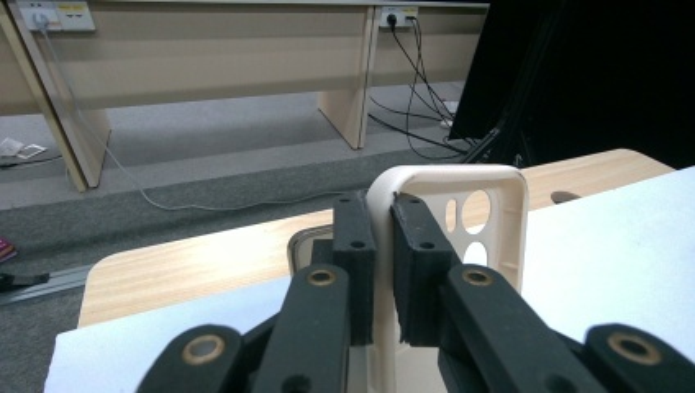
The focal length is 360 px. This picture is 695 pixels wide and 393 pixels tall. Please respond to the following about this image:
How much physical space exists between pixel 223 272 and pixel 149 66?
48.78 inches

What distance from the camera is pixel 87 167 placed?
1.372 meters

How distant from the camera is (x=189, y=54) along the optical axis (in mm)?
1301

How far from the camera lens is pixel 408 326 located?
0.269 feet

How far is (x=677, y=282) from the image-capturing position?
1.098ft

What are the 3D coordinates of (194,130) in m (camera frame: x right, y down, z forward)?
(-0.795, -0.350, 1.849)

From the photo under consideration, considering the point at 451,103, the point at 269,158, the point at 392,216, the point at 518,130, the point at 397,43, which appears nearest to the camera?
the point at 392,216

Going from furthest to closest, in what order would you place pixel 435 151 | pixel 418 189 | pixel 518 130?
pixel 435 151, pixel 518 130, pixel 418 189

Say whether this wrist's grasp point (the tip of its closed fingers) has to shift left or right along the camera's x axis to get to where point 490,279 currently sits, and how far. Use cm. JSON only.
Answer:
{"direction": "right", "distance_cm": 1.9}

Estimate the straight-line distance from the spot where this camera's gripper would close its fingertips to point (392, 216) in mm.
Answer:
11

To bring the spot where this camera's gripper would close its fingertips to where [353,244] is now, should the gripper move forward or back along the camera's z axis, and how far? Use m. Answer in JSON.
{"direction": "back", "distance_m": 0.031}

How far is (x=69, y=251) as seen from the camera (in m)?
1.158

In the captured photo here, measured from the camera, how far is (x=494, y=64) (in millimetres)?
1361

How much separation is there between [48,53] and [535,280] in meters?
1.492

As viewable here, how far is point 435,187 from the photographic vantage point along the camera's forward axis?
5.69 inches

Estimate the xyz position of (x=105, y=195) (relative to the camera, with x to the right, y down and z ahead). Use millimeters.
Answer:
(-946, -6, 1387)

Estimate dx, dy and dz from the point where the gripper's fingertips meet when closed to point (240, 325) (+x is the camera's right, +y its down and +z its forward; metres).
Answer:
(-0.091, 0.090, 0.156)

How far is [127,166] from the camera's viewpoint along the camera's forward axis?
1.555 metres

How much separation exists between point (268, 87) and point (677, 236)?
1.392m

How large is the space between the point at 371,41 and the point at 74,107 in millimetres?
1154

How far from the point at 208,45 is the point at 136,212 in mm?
678

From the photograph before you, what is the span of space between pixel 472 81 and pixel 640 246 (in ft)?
3.892

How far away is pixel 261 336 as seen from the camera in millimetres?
67

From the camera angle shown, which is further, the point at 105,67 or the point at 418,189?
the point at 105,67

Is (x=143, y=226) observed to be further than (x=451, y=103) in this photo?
No

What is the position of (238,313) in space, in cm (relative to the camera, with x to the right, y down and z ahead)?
(-8.5, 9.1, 27.8)
